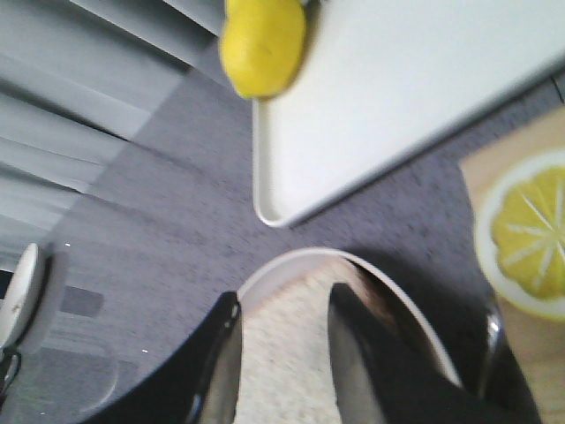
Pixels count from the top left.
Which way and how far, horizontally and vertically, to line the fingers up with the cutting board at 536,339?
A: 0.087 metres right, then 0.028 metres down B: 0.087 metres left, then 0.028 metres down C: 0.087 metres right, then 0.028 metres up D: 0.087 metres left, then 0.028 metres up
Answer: A
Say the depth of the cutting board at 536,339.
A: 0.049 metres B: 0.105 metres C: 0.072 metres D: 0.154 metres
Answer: D
